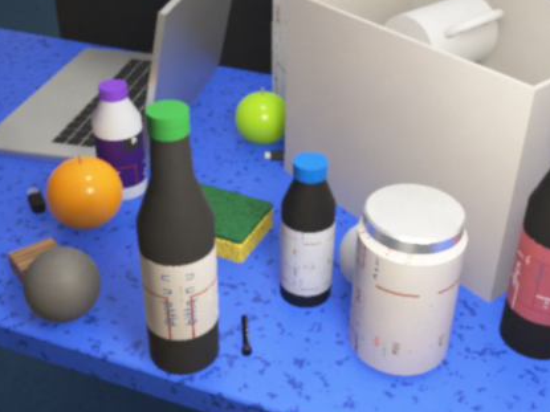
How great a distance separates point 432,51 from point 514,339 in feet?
0.850

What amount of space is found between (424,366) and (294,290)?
0.444ft

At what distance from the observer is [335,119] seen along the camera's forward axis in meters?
0.781

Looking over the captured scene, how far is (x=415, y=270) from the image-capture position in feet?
1.824

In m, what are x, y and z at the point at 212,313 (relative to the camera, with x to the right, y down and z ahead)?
(-0.050, 0.086, 0.607)

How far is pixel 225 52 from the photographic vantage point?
4.394 ft

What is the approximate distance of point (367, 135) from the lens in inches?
29.53

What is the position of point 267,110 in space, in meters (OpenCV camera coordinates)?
(-0.010, -0.116, 0.899)

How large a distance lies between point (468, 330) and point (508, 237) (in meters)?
0.090

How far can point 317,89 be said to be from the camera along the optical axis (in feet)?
2.581

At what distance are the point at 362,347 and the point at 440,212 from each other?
13.5 centimetres

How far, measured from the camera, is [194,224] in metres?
0.548

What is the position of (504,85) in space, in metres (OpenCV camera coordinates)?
(0.185, -0.098, 0.597)

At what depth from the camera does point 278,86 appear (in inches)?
38.05

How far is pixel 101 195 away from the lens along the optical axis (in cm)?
75.1

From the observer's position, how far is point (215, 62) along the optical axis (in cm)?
110.0
